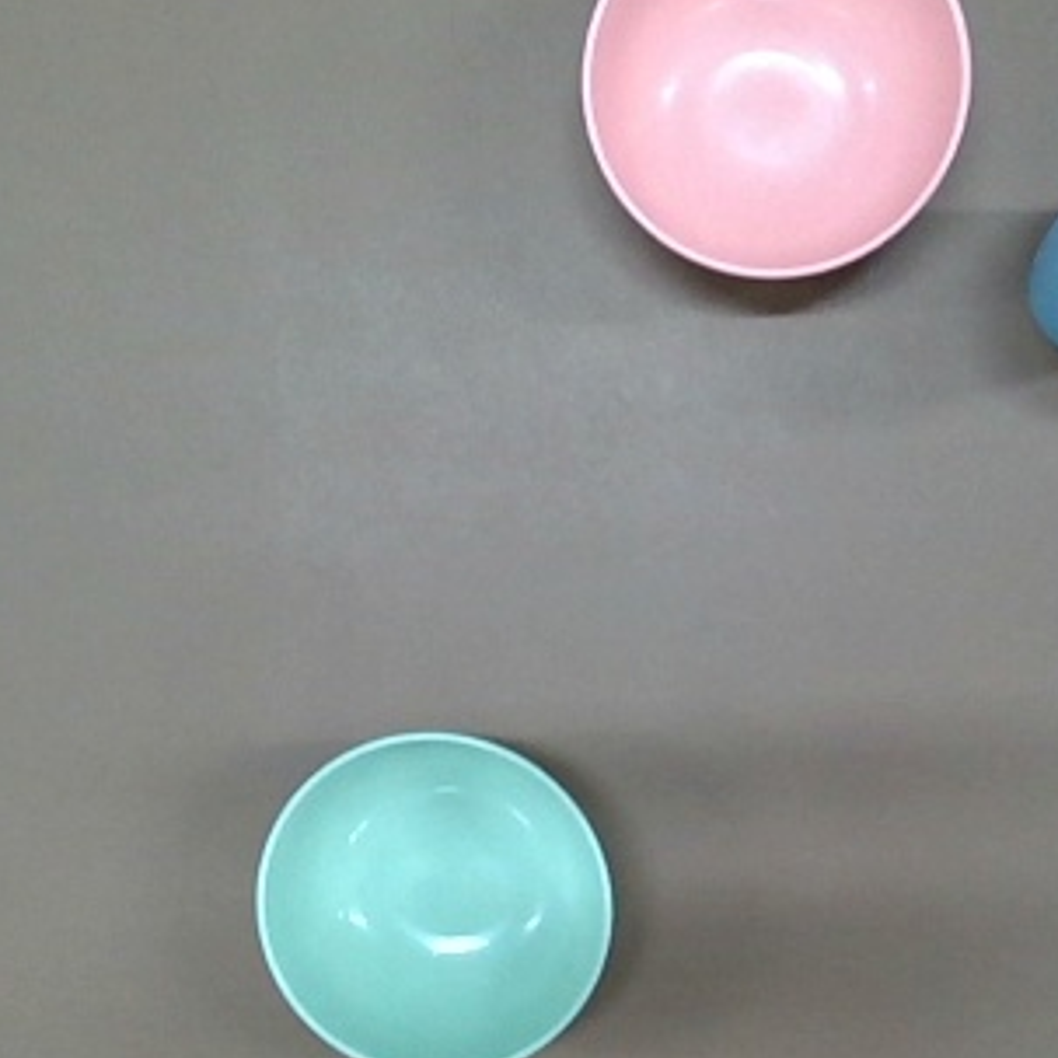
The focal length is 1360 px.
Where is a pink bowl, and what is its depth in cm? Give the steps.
Pixel: (776, 36)
Opposite edges: (584, 78), (968, 78)
Apparent size = 968 - 584 = 384 px
Actual size ≈ 13.6 cm
Depth = focal length * actual size / apparent size = 1360 * 13.6 / 384 = 48.2 cm
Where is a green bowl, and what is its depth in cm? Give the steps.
Pixel: (438, 881)
Opposite edges: (260, 906), (609, 906)
Apparent size = 609 - 260 = 349 px
Actual size ≈ 13.4 cm
Depth = focal length * actual size / apparent size = 1360 * 13.4 / 349 = 52.2 cm
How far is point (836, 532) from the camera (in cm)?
54.1
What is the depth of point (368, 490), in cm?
54.7
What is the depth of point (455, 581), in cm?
55.1
